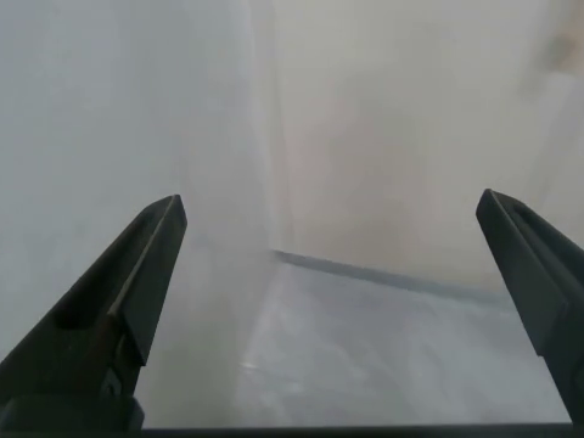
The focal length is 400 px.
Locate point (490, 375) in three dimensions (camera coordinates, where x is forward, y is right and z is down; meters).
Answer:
(0.709, 0.367, 0.289)

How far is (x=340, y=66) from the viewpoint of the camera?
49.0cm

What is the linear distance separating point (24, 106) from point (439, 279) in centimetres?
65.6

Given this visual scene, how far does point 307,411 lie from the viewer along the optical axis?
2.296 ft

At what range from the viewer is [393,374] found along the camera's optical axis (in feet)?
2.395

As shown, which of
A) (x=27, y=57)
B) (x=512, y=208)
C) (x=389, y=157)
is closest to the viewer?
(x=512, y=208)

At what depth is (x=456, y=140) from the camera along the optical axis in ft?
1.675

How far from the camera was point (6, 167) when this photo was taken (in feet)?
0.864

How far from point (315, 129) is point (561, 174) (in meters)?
0.331

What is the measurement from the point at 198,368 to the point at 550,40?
597 millimetres

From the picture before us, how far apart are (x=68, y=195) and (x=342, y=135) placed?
361mm

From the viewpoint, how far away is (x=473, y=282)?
2.255 feet

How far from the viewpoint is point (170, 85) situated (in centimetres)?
39.7

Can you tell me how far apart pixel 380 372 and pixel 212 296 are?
14.55 inches

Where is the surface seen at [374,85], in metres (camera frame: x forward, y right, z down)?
(0.493, 0.103, -0.167)

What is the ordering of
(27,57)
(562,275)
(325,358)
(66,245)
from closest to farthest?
(562,275), (27,57), (66,245), (325,358)

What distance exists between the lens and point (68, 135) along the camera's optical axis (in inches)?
11.89

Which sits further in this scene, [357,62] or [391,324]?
[391,324]

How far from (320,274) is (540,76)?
0.566m

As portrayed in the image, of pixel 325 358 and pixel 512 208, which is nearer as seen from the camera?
pixel 512 208

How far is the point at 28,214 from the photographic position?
0.935 ft

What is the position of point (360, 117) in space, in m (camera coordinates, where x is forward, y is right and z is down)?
(0.530, 0.092, -0.136)

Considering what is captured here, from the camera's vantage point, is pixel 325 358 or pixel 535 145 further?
pixel 325 358
